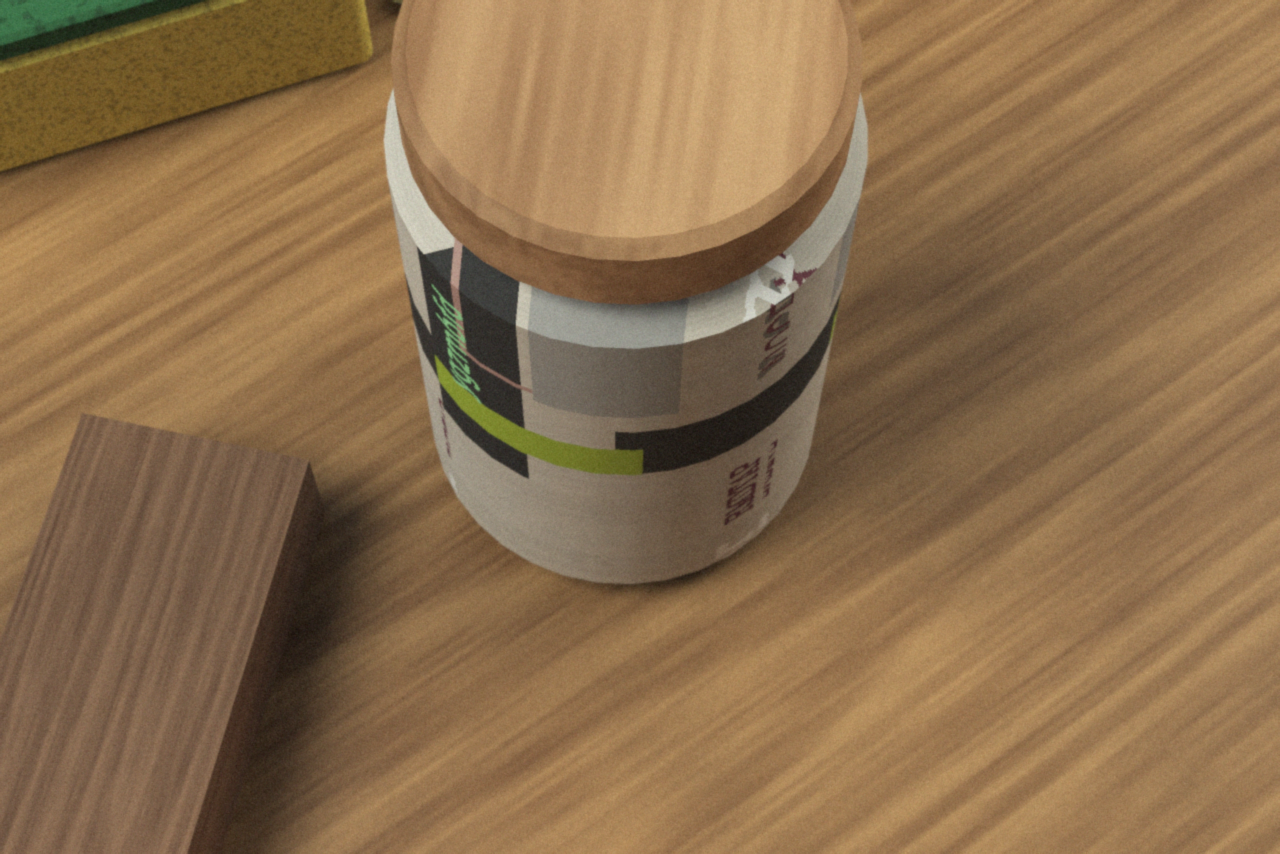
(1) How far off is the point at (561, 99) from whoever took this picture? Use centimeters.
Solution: 26.6 centimeters.
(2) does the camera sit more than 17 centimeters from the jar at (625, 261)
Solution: Yes.
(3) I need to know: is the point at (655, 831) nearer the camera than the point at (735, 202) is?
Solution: No.
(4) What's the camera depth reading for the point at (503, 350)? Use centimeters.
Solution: 28.5 centimeters.
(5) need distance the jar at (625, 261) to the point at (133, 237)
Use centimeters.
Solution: 15.2 centimeters.
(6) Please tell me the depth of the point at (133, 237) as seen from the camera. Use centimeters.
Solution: 38.3 centimeters.
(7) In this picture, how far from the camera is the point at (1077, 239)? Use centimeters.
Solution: 38.5 centimeters.
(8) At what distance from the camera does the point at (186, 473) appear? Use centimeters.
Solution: 34.1 centimeters.
